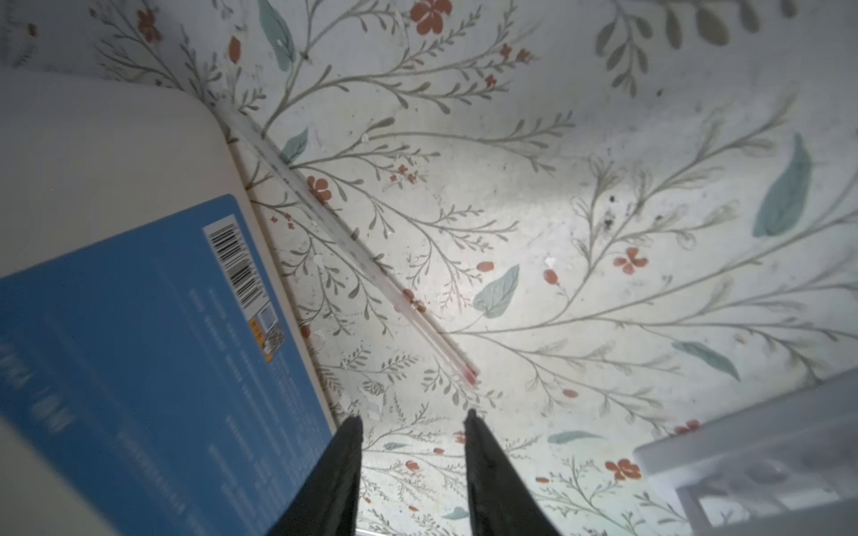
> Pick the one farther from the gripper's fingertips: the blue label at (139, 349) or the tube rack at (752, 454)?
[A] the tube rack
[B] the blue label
A
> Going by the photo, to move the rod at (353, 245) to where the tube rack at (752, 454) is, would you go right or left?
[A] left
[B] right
B
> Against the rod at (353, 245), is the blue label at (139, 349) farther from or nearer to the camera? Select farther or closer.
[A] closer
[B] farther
A
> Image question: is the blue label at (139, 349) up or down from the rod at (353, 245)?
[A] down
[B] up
A
